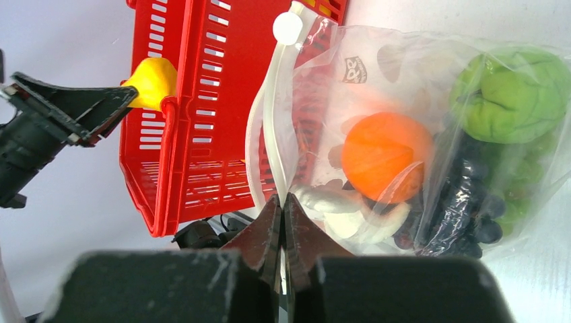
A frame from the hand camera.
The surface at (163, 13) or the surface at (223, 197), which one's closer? The surface at (223, 197)
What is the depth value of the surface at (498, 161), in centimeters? 22 cm
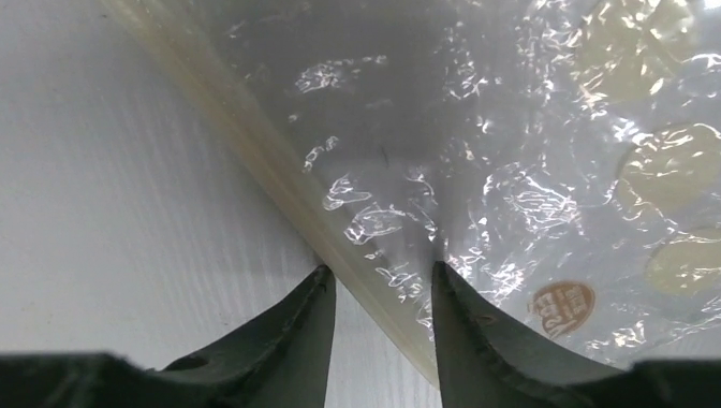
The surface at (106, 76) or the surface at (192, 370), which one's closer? The surface at (192, 370)
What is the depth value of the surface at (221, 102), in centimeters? 12 cm
